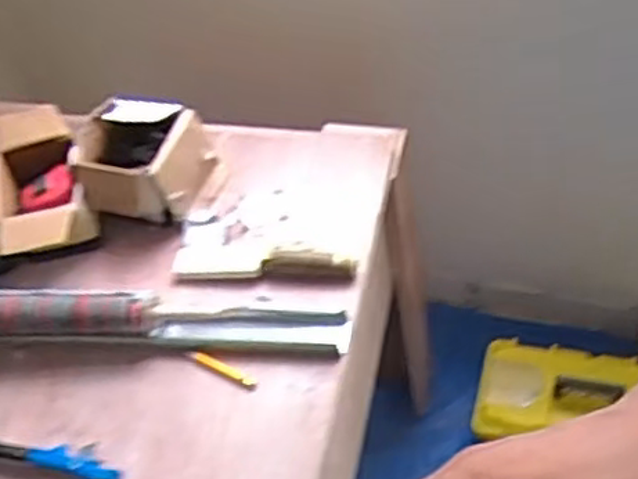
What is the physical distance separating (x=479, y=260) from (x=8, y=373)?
103.8 centimetres

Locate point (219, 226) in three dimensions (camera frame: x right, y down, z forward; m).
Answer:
(-0.121, -0.014, 1.092)

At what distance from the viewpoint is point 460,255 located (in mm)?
1779

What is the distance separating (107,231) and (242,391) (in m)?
0.297

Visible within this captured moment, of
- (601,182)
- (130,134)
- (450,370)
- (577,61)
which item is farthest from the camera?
(450,370)

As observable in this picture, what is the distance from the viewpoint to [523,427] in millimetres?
1417

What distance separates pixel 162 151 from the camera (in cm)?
106.0

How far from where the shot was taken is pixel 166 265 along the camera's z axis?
1.070 meters

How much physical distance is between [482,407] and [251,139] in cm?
64.0

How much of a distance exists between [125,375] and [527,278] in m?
0.953

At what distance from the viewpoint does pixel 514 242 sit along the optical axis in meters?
1.615

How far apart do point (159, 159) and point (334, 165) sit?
231mm

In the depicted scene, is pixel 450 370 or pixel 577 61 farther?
pixel 450 370

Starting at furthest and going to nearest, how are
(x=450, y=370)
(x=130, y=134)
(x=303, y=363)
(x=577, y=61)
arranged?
1. (x=450, y=370)
2. (x=577, y=61)
3. (x=130, y=134)
4. (x=303, y=363)

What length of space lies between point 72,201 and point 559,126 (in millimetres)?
779

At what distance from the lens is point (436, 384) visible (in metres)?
1.673

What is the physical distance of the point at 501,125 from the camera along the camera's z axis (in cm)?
144.6

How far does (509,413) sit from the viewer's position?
1.428 meters

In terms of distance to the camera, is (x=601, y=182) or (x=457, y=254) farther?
(x=457, y=254)

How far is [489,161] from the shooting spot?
153.6 cm

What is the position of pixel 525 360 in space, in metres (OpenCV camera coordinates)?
(0.383, 0.224, 1.459)

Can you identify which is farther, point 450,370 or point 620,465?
point 450,370

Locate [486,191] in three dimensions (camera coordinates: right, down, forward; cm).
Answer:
(33.5, -9.5, 159.7)
